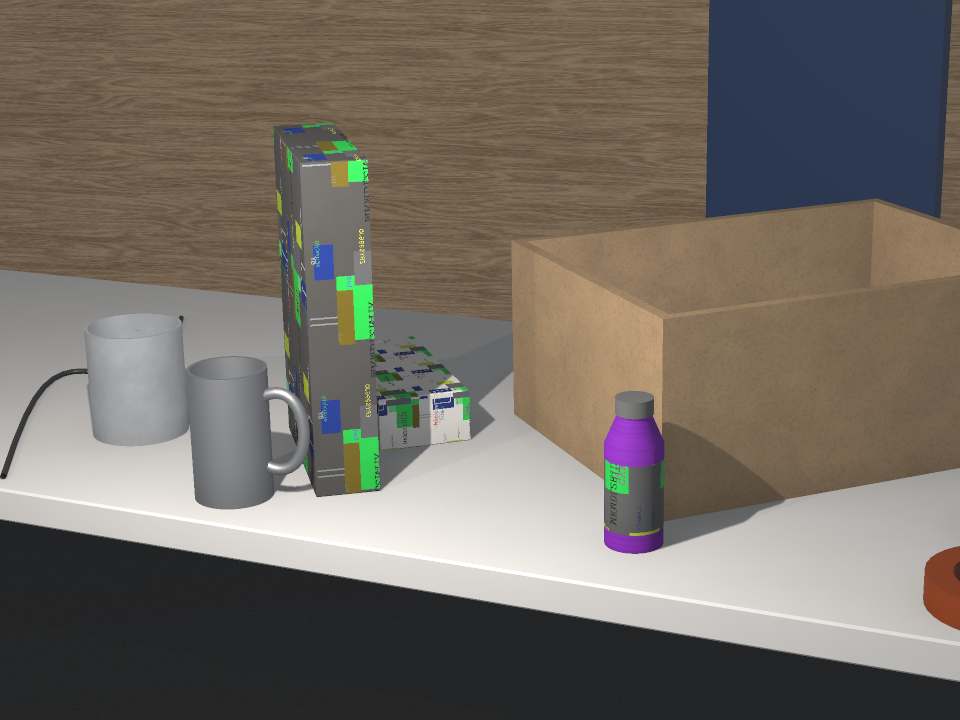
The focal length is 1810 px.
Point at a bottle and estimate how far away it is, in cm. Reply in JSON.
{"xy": [634, 477], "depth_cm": 138.4}
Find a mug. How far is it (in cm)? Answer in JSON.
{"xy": [136, 379], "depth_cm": 164.5}
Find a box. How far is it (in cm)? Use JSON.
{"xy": [417, 397], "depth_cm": 163.3}
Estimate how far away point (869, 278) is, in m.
1.832
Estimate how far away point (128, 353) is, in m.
1.637
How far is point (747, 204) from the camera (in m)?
3.834
